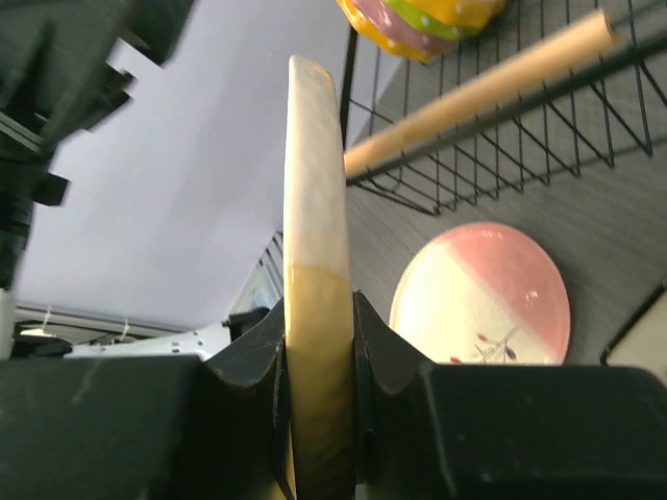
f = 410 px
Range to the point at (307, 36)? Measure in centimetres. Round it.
The depth is 65cm.

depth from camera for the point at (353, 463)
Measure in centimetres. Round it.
Its depth is about 9cm.

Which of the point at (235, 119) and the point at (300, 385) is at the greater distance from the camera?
My answer is the point at (235, 119).

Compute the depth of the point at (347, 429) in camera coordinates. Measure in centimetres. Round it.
I'd say 9cm.

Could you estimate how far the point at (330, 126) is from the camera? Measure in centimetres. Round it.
Roughly 11cm from the viewpoint.

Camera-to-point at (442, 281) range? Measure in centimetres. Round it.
The depth is 46cm.

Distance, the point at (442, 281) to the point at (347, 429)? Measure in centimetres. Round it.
I'd say 39cm.

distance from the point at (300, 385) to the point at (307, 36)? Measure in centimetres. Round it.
My estimate is 67cm.

